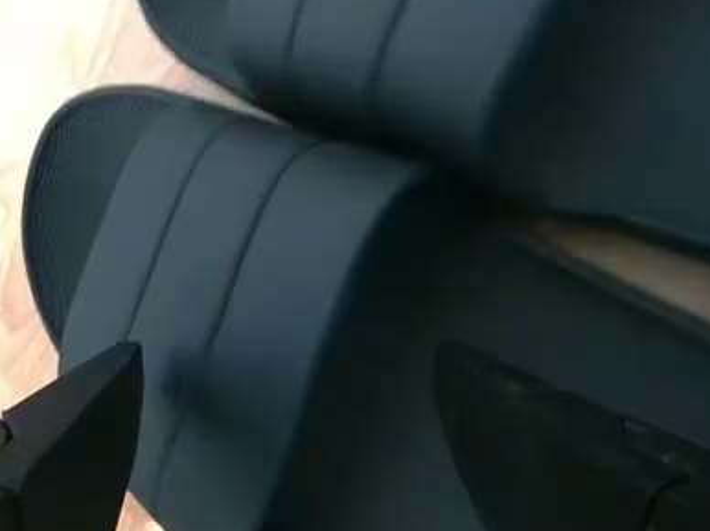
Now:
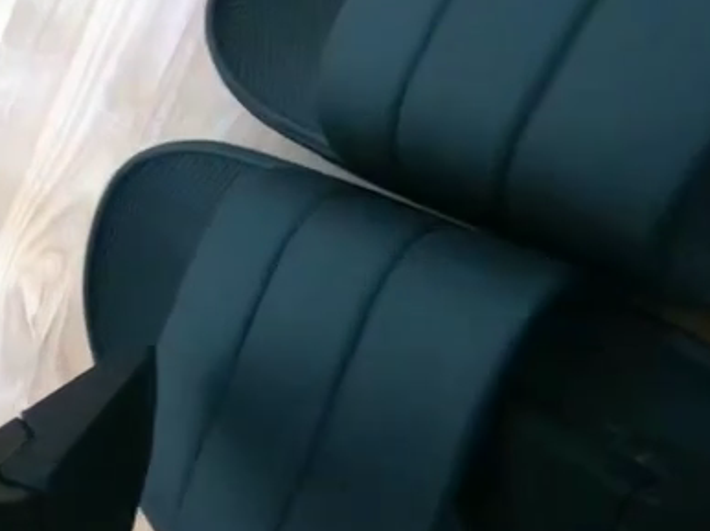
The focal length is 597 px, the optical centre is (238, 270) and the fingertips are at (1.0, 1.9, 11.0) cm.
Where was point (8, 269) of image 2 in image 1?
out of view
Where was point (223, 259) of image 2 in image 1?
[139, 187]
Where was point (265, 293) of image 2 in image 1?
[172, 221]
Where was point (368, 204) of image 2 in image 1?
[265, 133]
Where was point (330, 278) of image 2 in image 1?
[226, 196]
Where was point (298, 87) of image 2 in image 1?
[213, 32]
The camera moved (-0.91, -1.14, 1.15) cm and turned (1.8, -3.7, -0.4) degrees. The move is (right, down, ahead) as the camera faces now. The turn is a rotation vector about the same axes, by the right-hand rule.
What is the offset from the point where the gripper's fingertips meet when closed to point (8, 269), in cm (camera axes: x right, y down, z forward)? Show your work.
Same point in image 1: out of view, so can't triangulate
Depth ≈ 22.2 cm
Right of the camera = (x - centre x) * depth / focal length = (8 - 238) * 22.2 / 597 = -8.6 cm
Down from the camera = (y - centre y) * depth / focal length = (269 - 270) * 22.2 / 597 = 0.0 cm
From the fingertips = (right, down, depth) - fingertips = (-8.6, 0.0, 22.2) - (1.0, 1.9, 11.0) = (-9.6, -1.9, 11.2) cm
Between the fingers? no
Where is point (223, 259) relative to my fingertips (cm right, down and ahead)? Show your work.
Same point in image 1: (139, 187)
Lens distortion: small
With the camera's turn undone = (139, 187) rotated by (-1.8, 3.7, 0.4) degrees = (179, 206)
Parallax in y = 206 - 259 = -53 px
Pixels from centre = 206 - 270 = -64 px
Depth = (focal length * move down - pixels from centre * move ahead) / parallax = (597 * (-1.14) - (-64) * 1.15) / (-53) = (-680.58 - (-73.6)) / (-53) = -606.98 / (-53) = 11.5 cm
Right of the camera = (x - centre x) * depth / focal length = (223 - 238) * 11.5 / 597 = -0.3 cm
Down from the camera = (y - centre y) * depth / focal length = (259 - 270) * 11.5 / 597 = -0.2 cm
From the fingertips = (right, down, depth) - fingertips = (-0.3, -0.2, 11.5) - (1.0, 1.9, 11.0) = (-1.3, -2.1, 0.5) cm
Between the fingers? maybe
